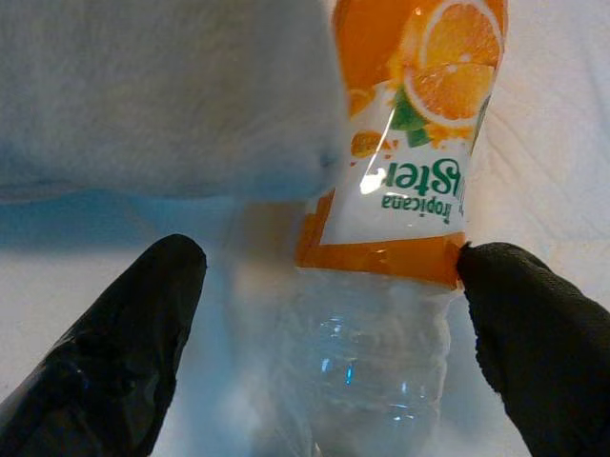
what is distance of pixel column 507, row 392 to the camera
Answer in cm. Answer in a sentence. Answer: Relative to the camera, pixel column 507, row 392 sits at a depth of 7.9 centimeters.
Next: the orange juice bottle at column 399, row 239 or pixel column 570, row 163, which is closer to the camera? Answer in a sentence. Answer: Between the orange juice bottle at column 399, row 239 and pixel column 570, row 163, the lens is nearest to the orange juice bottle at column 399, row 239.
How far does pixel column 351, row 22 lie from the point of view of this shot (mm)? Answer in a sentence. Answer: The camera sees pixel column 351, row 22 at a depth of 98 millimeters.
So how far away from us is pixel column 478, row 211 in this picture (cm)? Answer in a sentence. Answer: The z-distance from the camera to pixel column 478, row 211 is 14.5 centimeters.
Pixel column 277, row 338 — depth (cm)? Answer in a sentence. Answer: Pixel column 277, row 338 is at a depth of 12.7 centimeters.
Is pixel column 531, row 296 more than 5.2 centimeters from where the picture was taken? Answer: Yes
